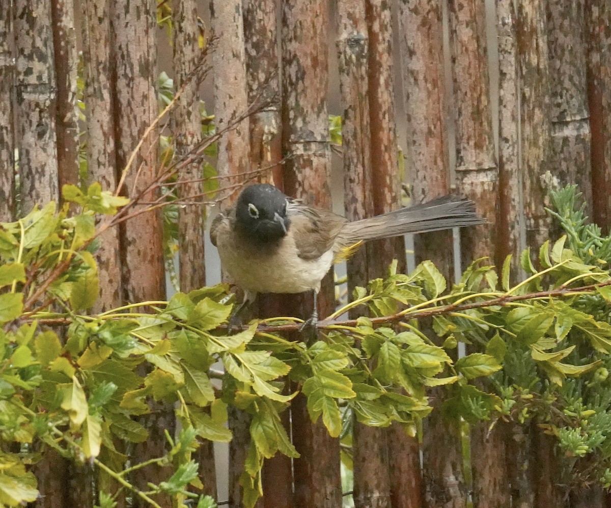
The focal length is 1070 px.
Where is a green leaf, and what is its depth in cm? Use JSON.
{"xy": [75, 403], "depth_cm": 47.4}
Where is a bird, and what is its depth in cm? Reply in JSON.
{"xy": [308, 238], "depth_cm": 64.6}
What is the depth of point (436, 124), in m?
0.673
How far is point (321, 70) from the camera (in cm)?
65.3
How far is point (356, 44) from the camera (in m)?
0.659
